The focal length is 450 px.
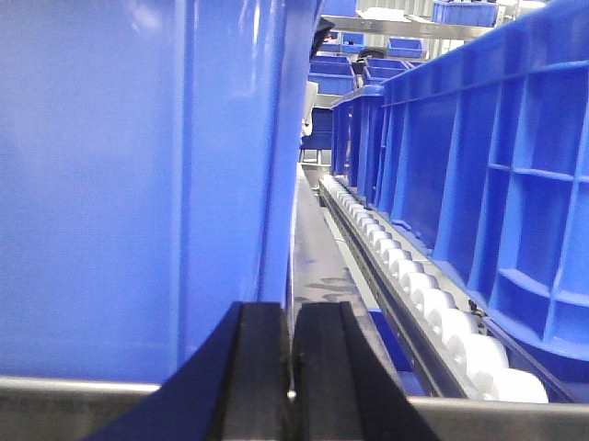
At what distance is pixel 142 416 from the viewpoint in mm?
66

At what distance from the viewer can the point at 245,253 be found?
0.666 ft

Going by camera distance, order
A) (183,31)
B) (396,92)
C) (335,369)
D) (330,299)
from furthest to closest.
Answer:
1. (396,92)
2. (330,299)
3. (183,31)
4. (335,369)

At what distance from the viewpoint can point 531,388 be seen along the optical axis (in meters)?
0.233

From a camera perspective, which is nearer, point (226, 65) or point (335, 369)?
point (335, 369)

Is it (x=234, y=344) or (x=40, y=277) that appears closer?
(x=234, y=344)

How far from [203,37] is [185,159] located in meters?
0.048

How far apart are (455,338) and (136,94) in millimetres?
237

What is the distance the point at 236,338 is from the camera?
9.3cm

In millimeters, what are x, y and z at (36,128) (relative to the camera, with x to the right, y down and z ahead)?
(-99, -28, 182)

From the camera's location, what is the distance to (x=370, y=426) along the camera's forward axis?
0.221ft

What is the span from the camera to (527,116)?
240 millimetres

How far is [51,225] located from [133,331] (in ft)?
0.199

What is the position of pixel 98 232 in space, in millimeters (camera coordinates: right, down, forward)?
(-79, 14, 195)

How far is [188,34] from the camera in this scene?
17.3 cm

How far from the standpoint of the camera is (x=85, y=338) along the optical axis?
0.696ft

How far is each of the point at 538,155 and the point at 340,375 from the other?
0.659 feet

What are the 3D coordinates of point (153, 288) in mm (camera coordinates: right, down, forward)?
(-59, 40, 205)

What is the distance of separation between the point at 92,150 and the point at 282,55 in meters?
0.085

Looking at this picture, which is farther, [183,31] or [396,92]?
[396,92]

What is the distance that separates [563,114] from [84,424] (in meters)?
0.261

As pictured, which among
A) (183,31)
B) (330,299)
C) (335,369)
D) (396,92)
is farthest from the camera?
(396,92)

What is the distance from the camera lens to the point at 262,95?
0.607 feet
